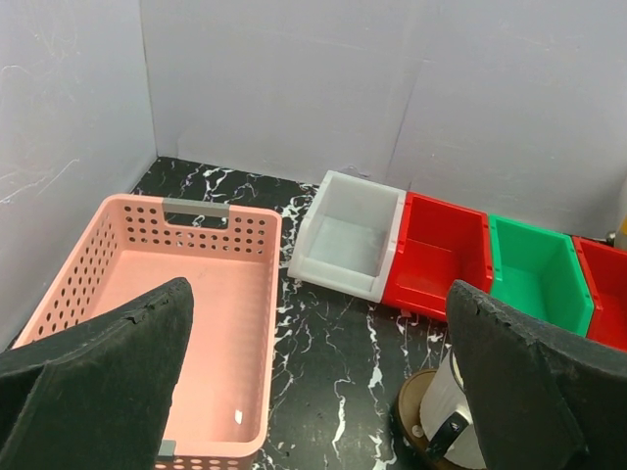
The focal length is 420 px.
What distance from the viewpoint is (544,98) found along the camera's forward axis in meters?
0.63

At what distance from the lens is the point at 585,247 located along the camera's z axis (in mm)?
577

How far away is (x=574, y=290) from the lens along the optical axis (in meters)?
0.52

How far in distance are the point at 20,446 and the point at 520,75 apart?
2.297 feet

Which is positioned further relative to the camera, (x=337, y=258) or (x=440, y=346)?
(x=337, y=258)

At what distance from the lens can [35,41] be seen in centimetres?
41.3

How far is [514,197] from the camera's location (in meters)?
0.73

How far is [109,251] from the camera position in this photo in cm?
50.5

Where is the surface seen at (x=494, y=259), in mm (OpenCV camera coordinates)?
(226, 31, 521)

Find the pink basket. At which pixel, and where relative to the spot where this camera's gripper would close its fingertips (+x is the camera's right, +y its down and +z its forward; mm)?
(223,333), offset (-102, 92, 329)

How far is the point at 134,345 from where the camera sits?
0.10 metres

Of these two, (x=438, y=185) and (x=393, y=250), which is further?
(x=438, y=185)

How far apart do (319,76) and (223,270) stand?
0.32 meters

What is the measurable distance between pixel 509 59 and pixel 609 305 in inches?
15.17

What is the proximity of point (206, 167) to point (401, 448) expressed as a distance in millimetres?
528

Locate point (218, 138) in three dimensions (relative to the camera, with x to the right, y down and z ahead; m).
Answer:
(-0.158, -0.162, 0.718)

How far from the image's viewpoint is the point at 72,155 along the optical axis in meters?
0.50

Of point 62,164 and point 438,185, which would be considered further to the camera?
point 438,185
